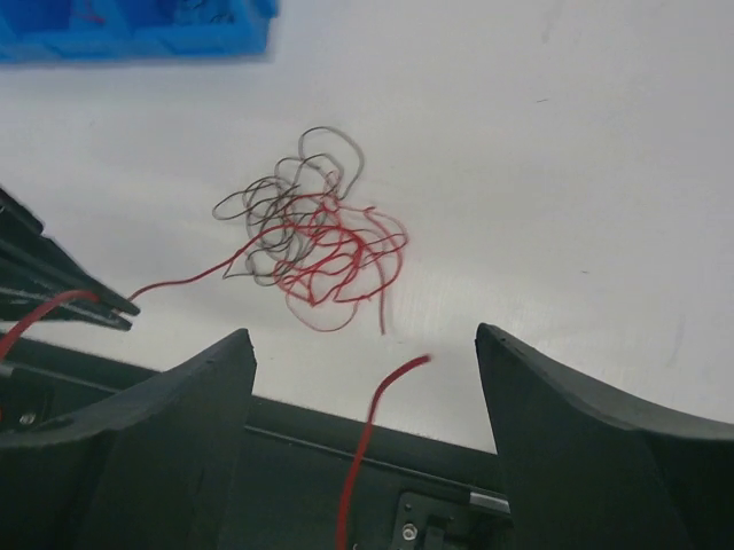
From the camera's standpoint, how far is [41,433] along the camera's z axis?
2.65 inches

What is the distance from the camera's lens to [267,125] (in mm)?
498

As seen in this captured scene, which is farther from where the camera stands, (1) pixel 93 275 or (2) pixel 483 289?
(1) pixel 93 275

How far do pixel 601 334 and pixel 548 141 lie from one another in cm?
19.1

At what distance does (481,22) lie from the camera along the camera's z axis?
0.46 m

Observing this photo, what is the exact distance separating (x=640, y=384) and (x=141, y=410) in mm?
428

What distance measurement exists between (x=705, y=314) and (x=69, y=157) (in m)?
0.71

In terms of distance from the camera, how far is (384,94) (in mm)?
476

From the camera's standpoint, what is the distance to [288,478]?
445mm

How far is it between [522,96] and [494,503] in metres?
0.39

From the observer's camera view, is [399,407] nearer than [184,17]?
Yes

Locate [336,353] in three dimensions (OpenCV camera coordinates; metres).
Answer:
(-0.032, 0.073, 0.453)

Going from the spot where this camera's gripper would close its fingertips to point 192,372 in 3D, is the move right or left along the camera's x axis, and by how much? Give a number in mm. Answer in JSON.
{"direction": "left", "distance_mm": 39}

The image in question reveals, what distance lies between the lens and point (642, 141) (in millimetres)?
418

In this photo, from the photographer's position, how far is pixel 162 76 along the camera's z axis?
53.5cm

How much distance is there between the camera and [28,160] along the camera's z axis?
562 mm

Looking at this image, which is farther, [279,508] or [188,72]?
[188,72]

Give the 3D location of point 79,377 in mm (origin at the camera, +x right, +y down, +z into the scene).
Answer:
(-333, 112, 512)

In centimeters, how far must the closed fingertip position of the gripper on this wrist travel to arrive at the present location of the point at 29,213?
18.1

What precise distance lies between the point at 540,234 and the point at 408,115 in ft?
0.60

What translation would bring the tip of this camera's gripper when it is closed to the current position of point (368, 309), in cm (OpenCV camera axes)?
(0.2, 1.2, 30.2)

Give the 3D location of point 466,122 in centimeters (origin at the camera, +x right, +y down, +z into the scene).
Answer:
(10.0, -16.2, 45.4)

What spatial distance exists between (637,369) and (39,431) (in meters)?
0.44

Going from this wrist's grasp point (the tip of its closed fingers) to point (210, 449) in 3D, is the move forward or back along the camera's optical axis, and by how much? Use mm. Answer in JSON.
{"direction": "back", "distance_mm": 42}

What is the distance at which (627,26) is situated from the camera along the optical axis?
433 mm
